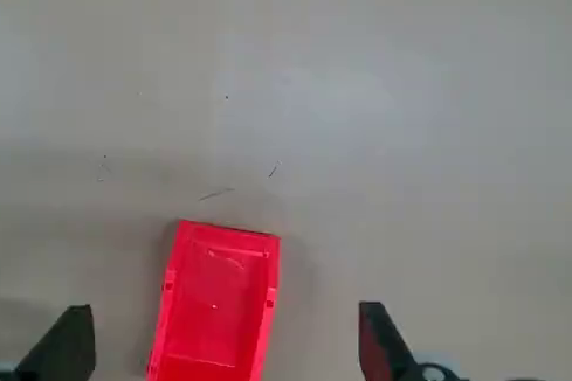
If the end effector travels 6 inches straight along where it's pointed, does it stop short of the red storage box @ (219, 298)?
Yep.
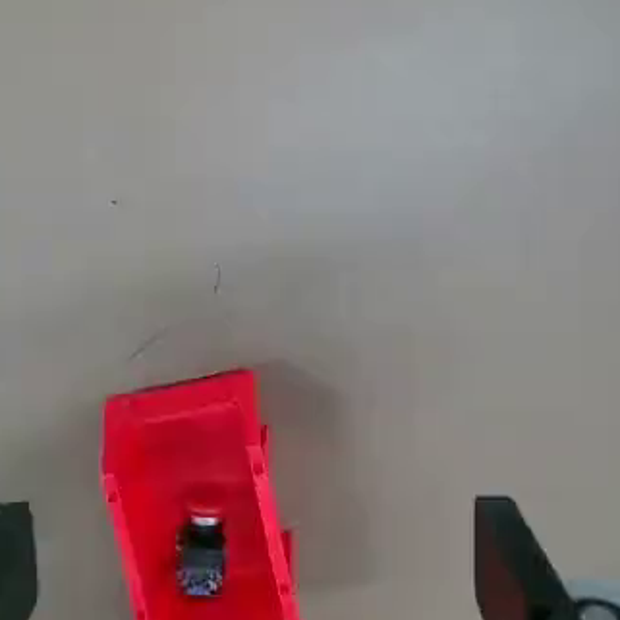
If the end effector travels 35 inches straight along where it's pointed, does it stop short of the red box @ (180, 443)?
Nope.
